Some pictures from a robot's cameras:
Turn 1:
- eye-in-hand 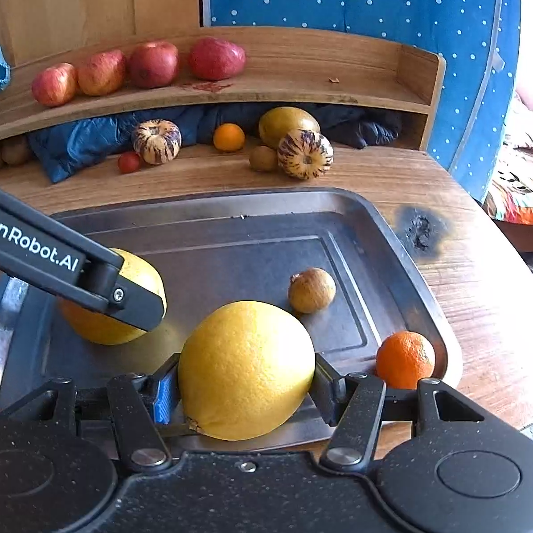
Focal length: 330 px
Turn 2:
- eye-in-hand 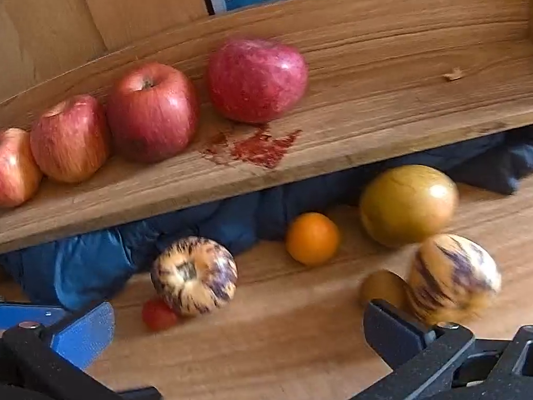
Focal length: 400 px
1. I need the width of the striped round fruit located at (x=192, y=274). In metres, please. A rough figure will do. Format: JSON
{"value_m": 0.05}
